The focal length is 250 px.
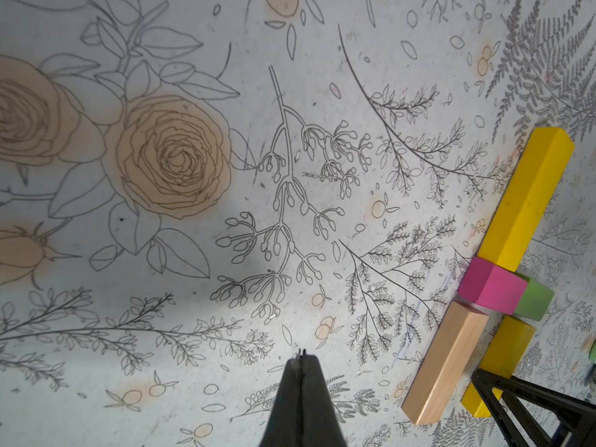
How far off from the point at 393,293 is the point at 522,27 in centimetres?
16.3

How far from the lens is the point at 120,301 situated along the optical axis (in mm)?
93

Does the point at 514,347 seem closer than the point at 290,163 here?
No

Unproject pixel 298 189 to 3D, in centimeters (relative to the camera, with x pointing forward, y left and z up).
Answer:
(11.2, 0.0, 1.4)

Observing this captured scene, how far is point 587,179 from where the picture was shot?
23.8 centimetres

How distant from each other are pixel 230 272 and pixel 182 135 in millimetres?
54

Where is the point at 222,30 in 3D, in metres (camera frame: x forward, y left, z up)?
(0.084, 0.025, 0.060)

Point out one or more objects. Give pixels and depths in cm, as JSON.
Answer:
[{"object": "tan wood block", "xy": [443, 367], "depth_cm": 19.0}, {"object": "magenta block", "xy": [491, 286], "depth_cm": 18.3}, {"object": "long yellow block", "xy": [525, 201], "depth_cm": 17.2}]

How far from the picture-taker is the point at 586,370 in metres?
0.463

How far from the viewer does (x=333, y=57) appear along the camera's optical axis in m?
0.103

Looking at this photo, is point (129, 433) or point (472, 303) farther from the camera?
point (472, 303)

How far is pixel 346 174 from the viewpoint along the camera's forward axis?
4.77 inches

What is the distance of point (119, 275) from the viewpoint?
9.0 centimetres

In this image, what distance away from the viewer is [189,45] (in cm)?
8.1

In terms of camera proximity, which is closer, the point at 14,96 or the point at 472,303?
the point at 14,96

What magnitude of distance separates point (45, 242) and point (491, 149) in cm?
22.8

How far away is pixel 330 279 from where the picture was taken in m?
0.135

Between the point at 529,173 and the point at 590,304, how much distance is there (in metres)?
0.344
